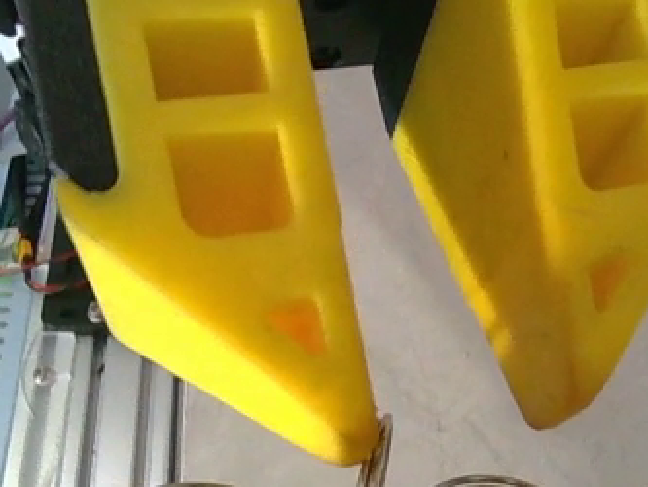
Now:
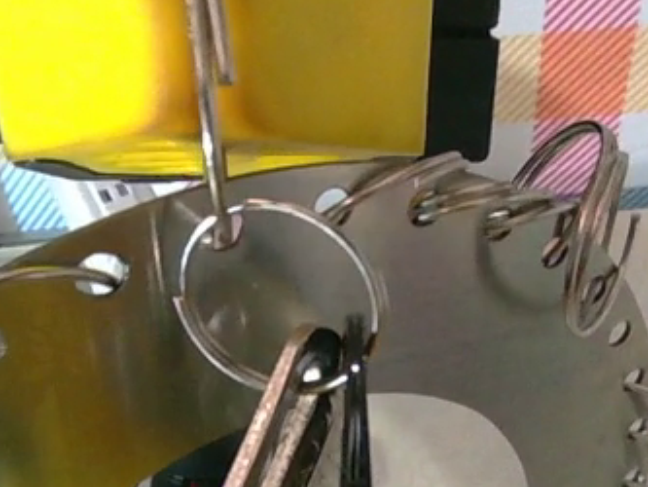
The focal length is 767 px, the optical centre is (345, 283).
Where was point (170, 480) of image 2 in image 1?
hidden
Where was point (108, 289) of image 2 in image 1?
moved
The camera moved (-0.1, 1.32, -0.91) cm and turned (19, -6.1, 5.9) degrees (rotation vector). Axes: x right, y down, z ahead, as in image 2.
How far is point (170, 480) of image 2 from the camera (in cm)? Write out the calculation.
In image 1: hidden, so can't triangulate
Depth ≈ 49.5 cm
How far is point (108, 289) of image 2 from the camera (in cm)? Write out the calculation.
In image 1: it moved, so can't triangulate
Depth ≈ 11.6 cm
